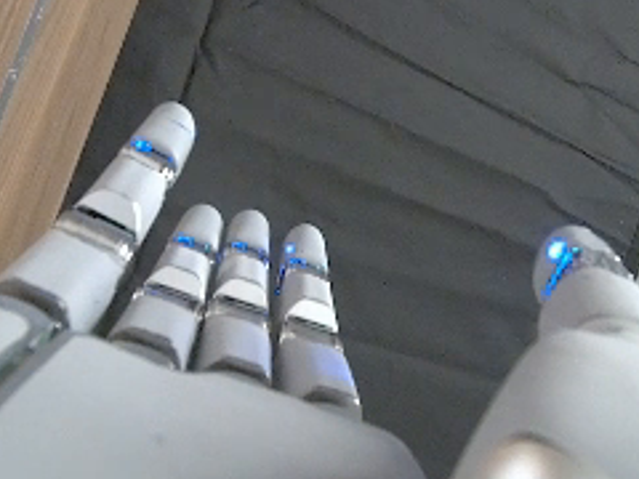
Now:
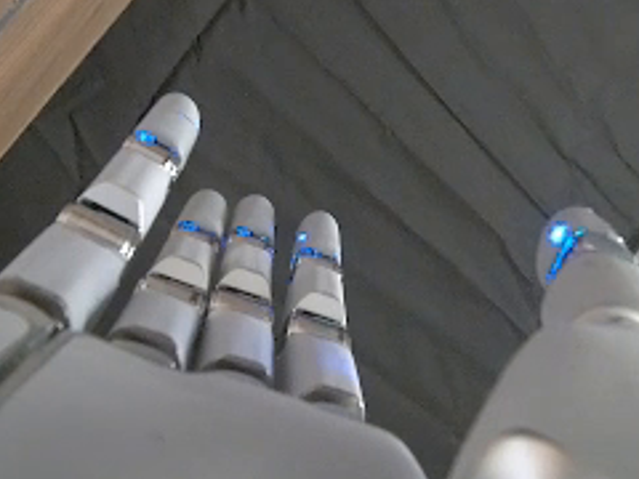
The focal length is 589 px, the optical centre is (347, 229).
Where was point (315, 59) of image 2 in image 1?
[298, 84]
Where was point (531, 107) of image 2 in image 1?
[525, 47]
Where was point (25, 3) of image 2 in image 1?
out of view
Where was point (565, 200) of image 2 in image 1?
[590, 126]
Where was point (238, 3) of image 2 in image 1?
[206, 59]
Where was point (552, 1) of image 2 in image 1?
out of view
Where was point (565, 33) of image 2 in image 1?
out of view
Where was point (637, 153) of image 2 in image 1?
out of view
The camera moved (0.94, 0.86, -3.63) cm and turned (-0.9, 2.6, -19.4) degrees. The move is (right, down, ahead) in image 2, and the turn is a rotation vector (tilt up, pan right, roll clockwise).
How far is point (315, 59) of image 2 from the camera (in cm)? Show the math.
Match in image 1: (298, 84)
Lens distortion: small, but non-square pixels can throw off triangulation
Estimated depth: about 82.2 cm
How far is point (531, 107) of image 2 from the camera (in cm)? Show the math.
Match in image 1: (525, 47)
Lens distortion: small, but non-square pixels can throw off triangulation
Estimated depth: about 95.6 cm
